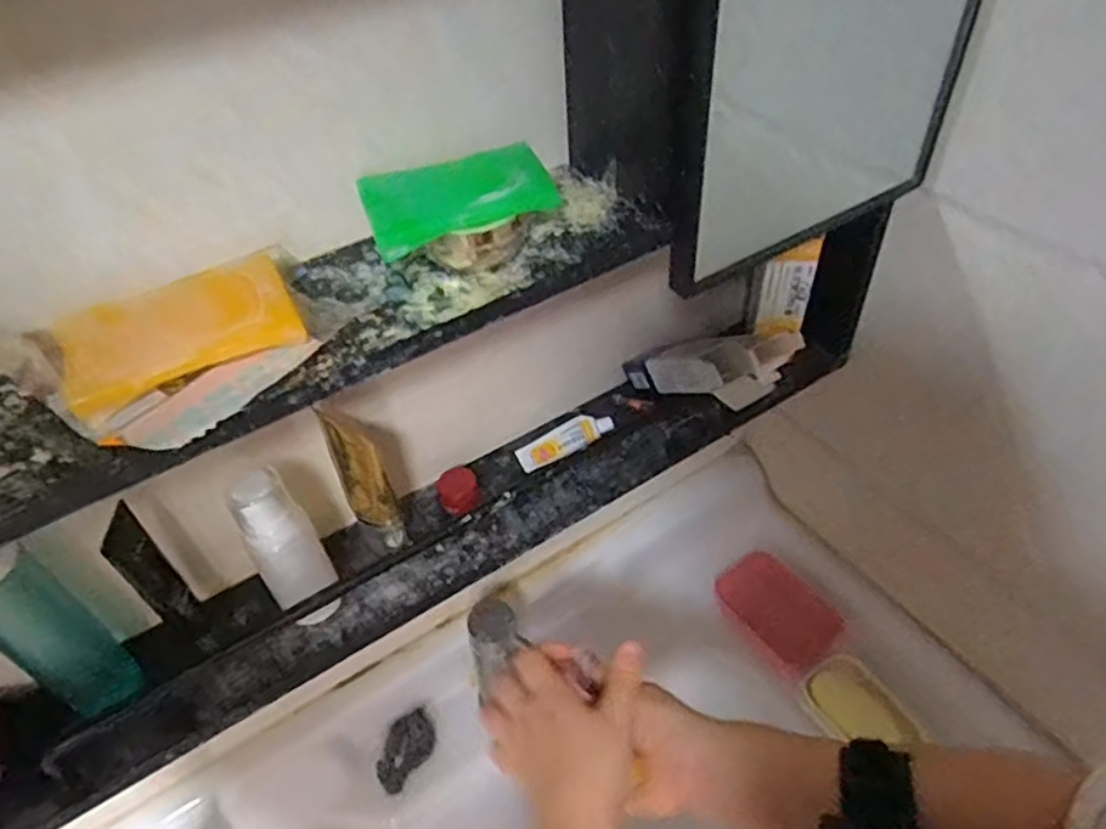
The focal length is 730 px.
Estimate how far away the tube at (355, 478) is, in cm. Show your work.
Endpoints: (339, 412), (390, 548)
Physical size ≈ 10.3 cm
Size in the image = √((390 − 339)² + (548 − 412)²) = 145 px
Distance = focal length × physical size ÷ size in the image = 730 × 10.3 ÷ 145 = 51.9 cm
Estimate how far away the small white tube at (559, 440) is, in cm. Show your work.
Endpoints: (519, 463), (611, 417)
Physical size ≈ 8.8 cm
Size in the image = √((611 − 519)² + (463 − 417)²) = 103 px
Distance = focal length × physical size ÷ size in the image = 730 × 8.8 ÷ 103 = 62.4 cm
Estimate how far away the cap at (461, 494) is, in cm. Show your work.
Endpoints: (449, 469), (470, 512)
Physical size ≈ 3.9 cm
Size in the image = √((470 − 449)² + (512 − 469)²) = 48 px
Distance = focal length × physical size ÷ size in the image = 730 × 3.9 ÷ 48 = 59.3 cm
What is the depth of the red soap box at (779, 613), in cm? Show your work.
Endpoints: (734, 562), (828, 657)
Physical size ≈ 15.2 cm
Size in the image = √((828 − 734)² + (657 − 562)²) = 134 px
Distance = focal length × physical size ÷ size in the image = 730 × 15.2 ÷ 134 = 82.8 cm
